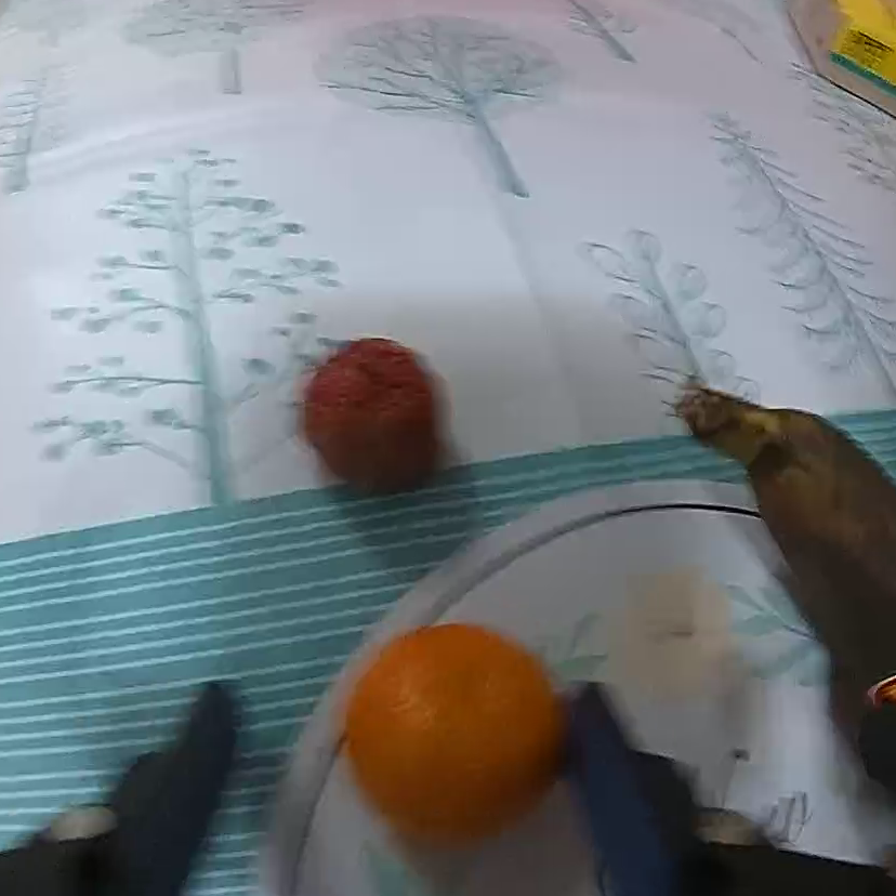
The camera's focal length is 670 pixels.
The distance between the lens and the orange @ <453, 724> is 9.9 centimeters.
For the orange @ <453, 724>, the width is 3.6 centimeters.
